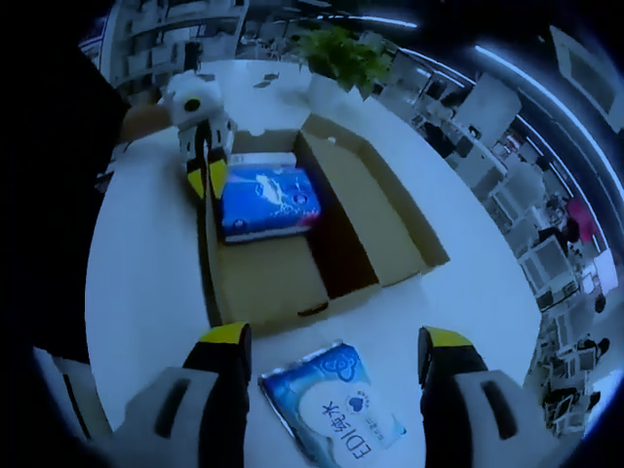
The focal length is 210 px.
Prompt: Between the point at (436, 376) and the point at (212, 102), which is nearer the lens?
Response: The point at (436, 376).

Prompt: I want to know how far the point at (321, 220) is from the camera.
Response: Roughly 27.7 centimetres.

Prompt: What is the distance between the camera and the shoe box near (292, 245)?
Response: Roughly 29.2 centimetres.

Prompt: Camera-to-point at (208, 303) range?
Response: Roughly 20.9 centimetres.

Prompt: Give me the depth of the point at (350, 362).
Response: Roughly 17.1 centimetres.

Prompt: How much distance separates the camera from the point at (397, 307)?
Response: Roughly 28.8 centimetres.

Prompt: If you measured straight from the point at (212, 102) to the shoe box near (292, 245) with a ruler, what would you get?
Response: Roughly 23.4 centimetres.

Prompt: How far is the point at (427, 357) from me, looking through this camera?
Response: Roughly 8.0 centimetres.

